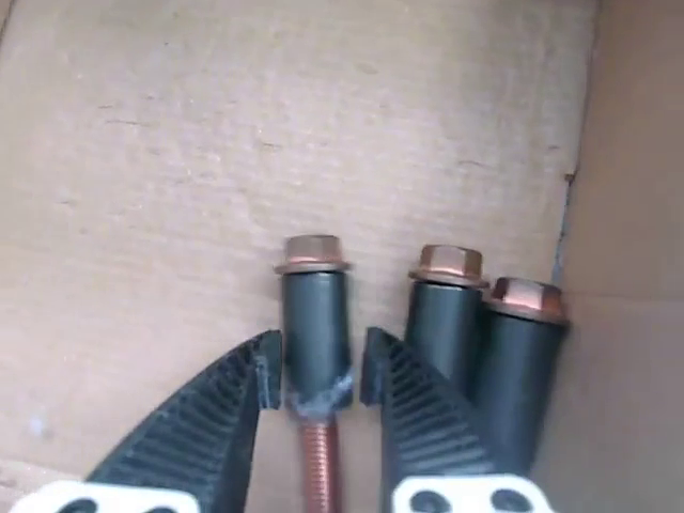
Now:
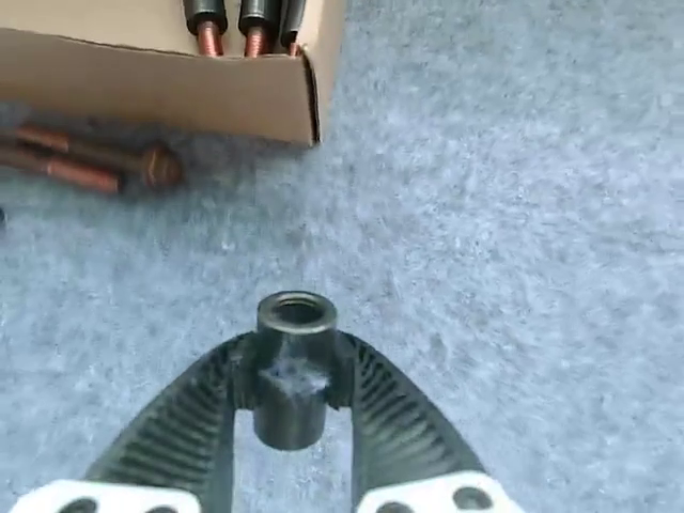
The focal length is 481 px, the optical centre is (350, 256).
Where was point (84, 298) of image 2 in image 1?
out of view
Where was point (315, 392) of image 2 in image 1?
moved
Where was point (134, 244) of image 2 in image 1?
out of view
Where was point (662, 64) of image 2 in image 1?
out of view
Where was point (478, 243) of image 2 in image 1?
out of view
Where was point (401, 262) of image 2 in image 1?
out of view
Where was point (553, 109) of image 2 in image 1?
out of view
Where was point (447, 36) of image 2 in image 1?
out of view
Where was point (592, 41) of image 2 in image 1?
out of view
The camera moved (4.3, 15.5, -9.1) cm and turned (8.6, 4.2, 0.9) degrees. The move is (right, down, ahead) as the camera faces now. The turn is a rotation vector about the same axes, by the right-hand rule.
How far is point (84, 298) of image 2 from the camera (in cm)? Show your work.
In image 1: out of view, so can't triangulate
Depth by eye: about 20.1 cm
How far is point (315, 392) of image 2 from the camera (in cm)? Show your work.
In image 1: it moved, so can't triangulate
Depth by eye: about 11.0 cm
